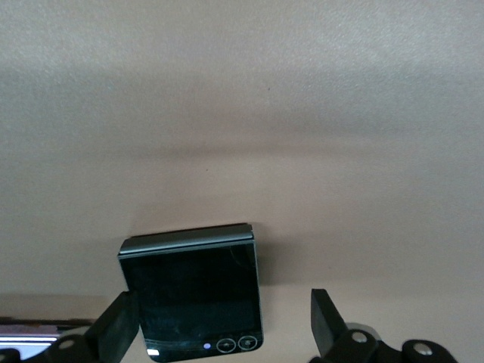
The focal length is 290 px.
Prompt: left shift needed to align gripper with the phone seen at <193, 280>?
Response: Yes.

